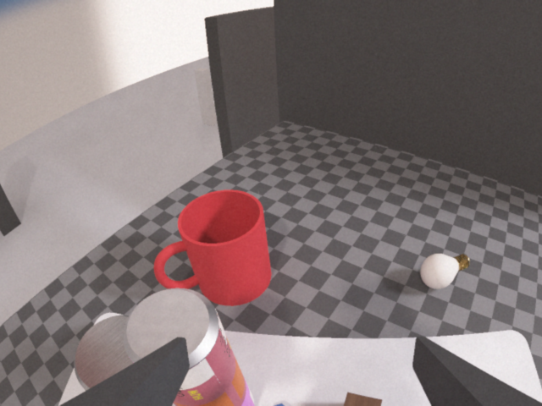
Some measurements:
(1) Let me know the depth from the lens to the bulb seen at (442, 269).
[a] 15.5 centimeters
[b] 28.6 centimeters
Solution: b
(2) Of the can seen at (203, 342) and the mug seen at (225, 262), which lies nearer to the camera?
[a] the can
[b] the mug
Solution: a
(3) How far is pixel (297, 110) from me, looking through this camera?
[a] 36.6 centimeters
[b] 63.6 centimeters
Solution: b
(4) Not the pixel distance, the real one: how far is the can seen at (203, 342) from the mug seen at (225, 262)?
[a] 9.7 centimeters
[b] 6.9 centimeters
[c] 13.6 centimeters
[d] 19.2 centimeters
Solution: c
